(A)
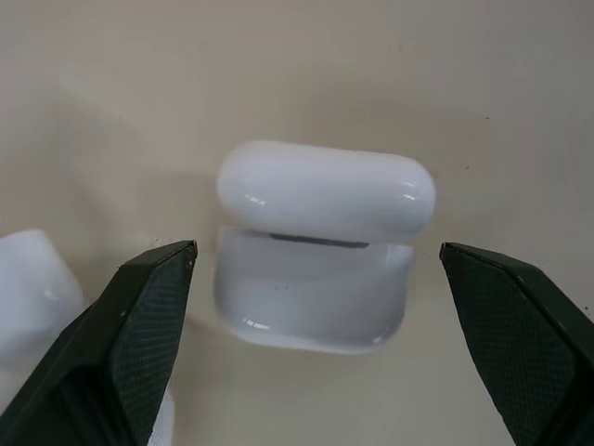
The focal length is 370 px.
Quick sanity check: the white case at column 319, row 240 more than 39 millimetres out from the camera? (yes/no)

yes

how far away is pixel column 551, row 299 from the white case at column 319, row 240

46 millimetres

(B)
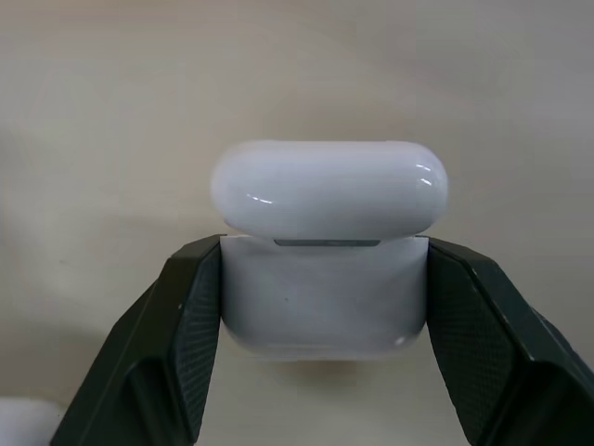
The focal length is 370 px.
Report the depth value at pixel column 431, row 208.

72 millimetres

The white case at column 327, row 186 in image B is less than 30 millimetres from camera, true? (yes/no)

no

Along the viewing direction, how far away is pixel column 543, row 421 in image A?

63 millimetres

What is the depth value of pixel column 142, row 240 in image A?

118 millimetres

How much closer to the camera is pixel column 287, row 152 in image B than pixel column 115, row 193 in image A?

47 millimetres

